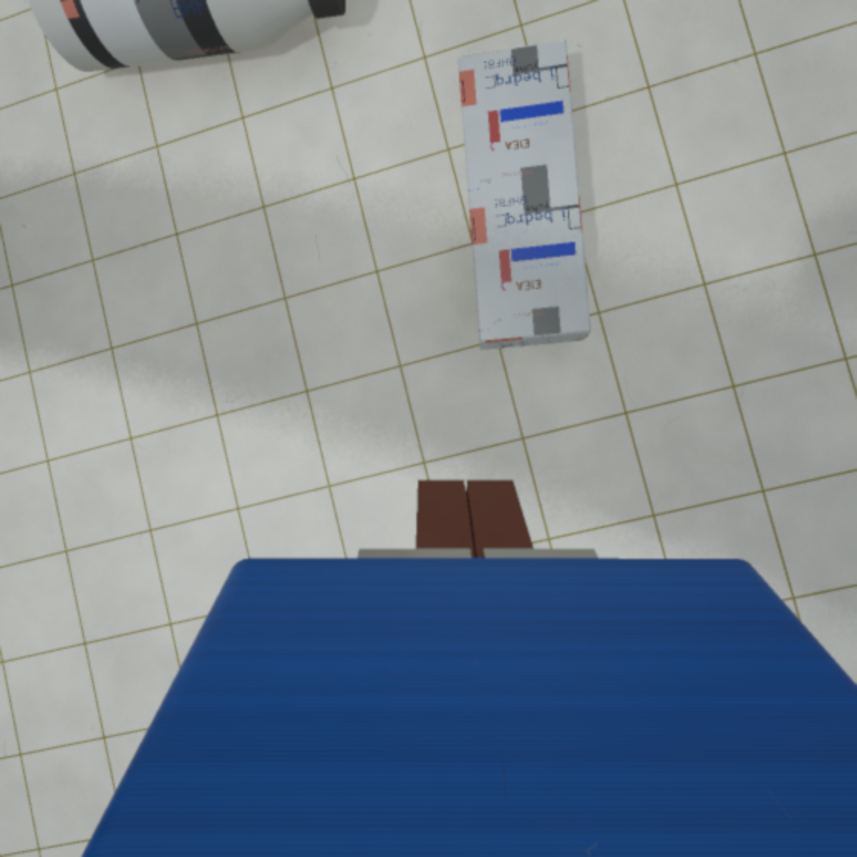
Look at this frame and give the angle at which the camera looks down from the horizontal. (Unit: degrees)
83

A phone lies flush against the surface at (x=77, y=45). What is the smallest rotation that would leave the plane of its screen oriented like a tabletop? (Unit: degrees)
74

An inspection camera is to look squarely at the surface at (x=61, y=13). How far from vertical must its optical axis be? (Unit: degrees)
43

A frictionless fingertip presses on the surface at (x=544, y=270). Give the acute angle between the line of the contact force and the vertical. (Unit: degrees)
0

